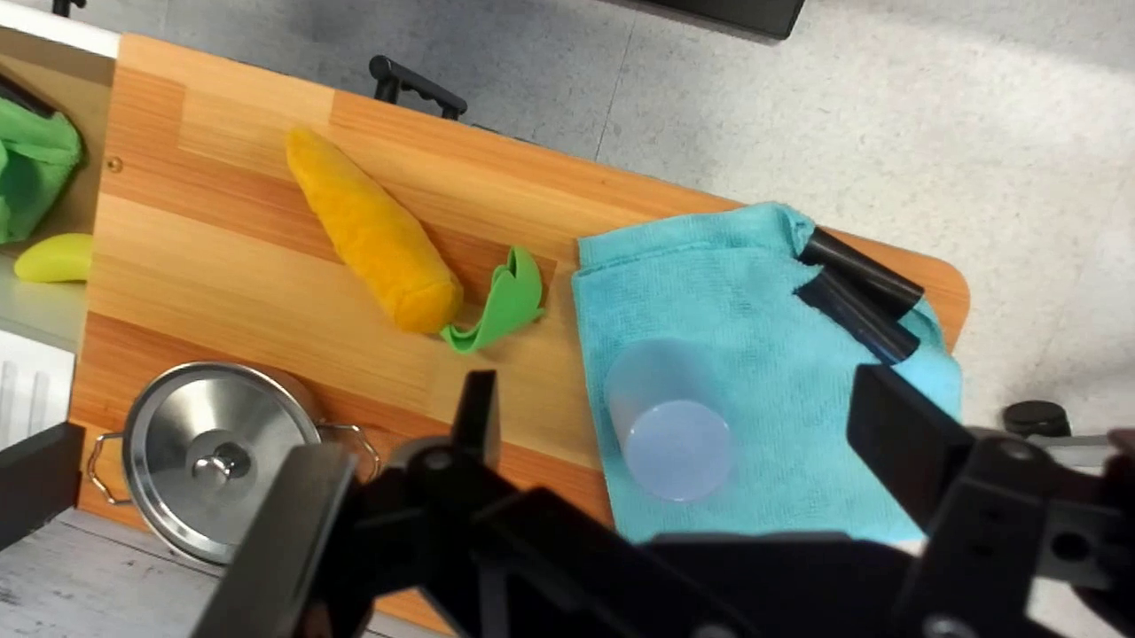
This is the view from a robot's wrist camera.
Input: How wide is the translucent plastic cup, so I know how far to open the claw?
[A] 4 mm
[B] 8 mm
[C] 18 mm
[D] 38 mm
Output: [D]
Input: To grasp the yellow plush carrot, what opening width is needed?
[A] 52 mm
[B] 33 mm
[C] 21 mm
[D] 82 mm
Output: [B]
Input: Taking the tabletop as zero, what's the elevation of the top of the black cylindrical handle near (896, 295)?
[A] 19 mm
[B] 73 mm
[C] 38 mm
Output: [A]
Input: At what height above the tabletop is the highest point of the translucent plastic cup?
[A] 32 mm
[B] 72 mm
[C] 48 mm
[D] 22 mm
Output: [B]
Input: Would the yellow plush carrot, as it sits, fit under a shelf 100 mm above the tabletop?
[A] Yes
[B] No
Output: [A]
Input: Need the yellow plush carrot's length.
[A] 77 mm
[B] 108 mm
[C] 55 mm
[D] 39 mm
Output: [B]
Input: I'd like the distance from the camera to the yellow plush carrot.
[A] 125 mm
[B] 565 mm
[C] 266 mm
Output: [C]
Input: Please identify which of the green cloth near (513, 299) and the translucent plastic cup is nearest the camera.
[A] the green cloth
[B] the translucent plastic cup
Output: [B]
